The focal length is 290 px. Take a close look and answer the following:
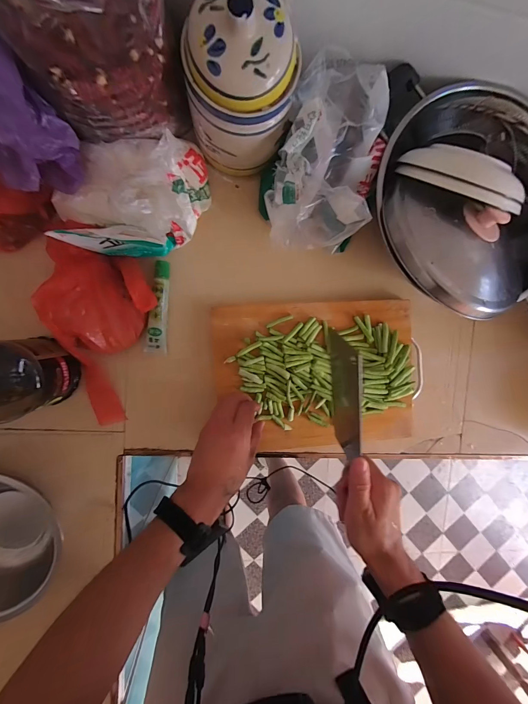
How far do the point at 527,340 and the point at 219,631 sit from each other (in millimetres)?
741

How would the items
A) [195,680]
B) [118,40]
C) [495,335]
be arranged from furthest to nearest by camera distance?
1. [495,335]
2. [195,680]
3. [118,40]

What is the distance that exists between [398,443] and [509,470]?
131.3 cm

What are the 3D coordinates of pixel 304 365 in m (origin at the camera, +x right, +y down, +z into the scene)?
(0.064, 0.021, 0.465)

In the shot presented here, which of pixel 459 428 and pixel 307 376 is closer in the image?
pixel 307 376

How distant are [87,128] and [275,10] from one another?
0.820ft

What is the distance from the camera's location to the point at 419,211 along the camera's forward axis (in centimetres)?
37.5

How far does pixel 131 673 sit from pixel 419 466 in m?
1.224

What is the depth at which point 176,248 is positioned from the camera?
457mm

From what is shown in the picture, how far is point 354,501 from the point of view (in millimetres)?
346

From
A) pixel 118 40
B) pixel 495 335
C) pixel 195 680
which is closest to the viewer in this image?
pixel 118 40

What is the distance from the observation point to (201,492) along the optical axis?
35.8 centimetres

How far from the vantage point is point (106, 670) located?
27.4 centimetres

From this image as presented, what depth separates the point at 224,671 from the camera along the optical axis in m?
0.431

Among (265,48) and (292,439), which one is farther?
(292,439)

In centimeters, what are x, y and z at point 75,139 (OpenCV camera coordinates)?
(-21.2, -23.8, 33.1)

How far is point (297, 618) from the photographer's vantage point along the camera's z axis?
0.500 metres

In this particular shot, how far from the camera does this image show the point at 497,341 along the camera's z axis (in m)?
0.534

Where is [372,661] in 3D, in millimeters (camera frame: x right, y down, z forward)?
(158, 452, 430)

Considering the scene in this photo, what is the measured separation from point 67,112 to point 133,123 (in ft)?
0.231

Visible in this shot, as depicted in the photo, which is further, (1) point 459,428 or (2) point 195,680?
(1) point 459,428

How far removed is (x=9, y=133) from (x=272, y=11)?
28.7cm

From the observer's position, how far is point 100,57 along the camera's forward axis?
11.51 inches
